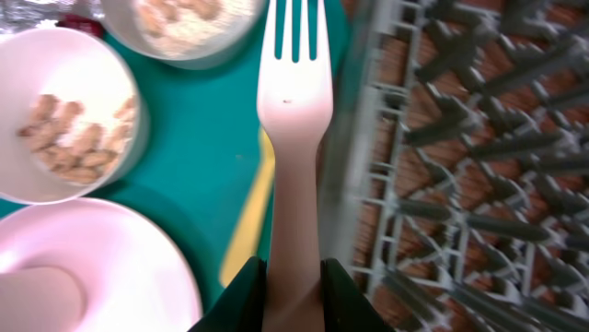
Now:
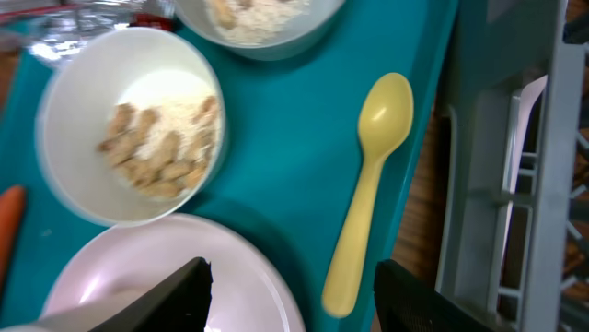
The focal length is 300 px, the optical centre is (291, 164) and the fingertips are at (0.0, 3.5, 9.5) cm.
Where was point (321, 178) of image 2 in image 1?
[226, 171]
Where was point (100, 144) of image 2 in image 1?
[21, 129]
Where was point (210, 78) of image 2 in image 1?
[129, 80]
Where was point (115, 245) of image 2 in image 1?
[30, 224]
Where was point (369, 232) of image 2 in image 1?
[263, 219]
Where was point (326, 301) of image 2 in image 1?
[222, 276]
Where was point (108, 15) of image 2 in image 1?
[37, 9]
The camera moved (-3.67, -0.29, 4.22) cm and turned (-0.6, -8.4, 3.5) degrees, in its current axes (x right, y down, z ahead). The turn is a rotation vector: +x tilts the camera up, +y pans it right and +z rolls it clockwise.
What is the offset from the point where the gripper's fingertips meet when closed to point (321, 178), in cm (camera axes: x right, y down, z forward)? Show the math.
In image 1: (226, 171)
Lens distortion: small
Corrected for the turn = (226, 171) rotated by (0.6, 8.4, -3.5) degrees = (271, 170)
Shift in x = 271 - 321 = -50 px
Pixels from centre = 271 - 291 = -20 px
Depth = (focal length * move right - pixels from centre * move ahead) / shift = (300 * (-3.67) - (-20) * 4.22) / (-50) = (-1101 - (-84.4)) / (-50) = -1016.6 / (-50) = 20.3 cm
Right of the camera = (x - centre x) * depth / focal length = (321 - 291) * 20.3 / 300 = 2.0 cm
Down from the camera = (y - centre y) * depth / focal length = (178 - 164) * 20.3 / 300 = 0.9 cm
Offset = (right, down, depth) - fingertips = (2.0, 0.9, 20.3) - (0.0, 3.5, 9.5) = (2.0, -2.6, 10.8) cm
Between the fingers? no
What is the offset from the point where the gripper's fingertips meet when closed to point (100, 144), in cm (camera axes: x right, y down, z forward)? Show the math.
In image 1: (21, 129)
Lens distortion: small, but the parallax is too slight for a reliable depth
Depth by eye ≈ 21.4 cm
Right of the camera ≈ -13.8 cm
Down from the camera ≈ -1.5 cm
Offset = (right, down, depth) - fingertips = (-13.8, -1.5, 21.4) - (0.0, 3.5, 9.5) = (-13.8, -5.0, 11.9) cm
Between the fingers? no
